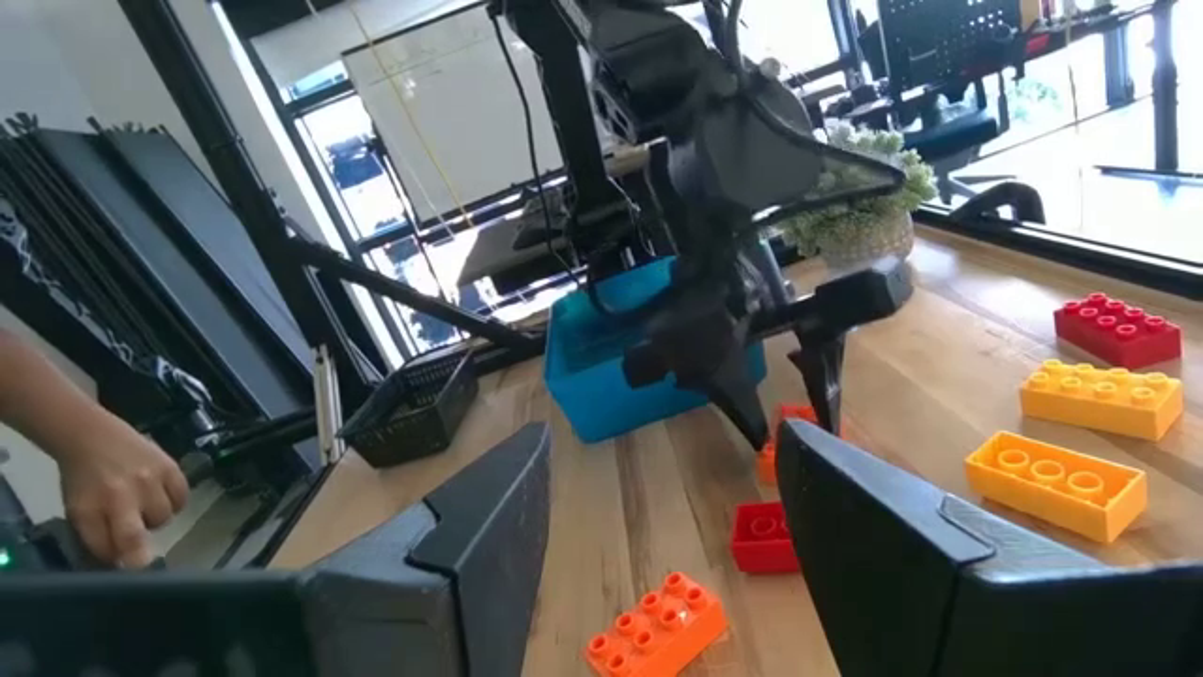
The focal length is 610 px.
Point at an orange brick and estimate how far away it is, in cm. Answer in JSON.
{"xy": [1113, 401], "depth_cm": 31.7}
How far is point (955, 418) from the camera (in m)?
0.385
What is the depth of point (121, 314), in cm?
242.7
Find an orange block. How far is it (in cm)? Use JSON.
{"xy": [1083, 491], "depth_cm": 27.1}
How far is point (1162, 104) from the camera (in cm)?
264.9
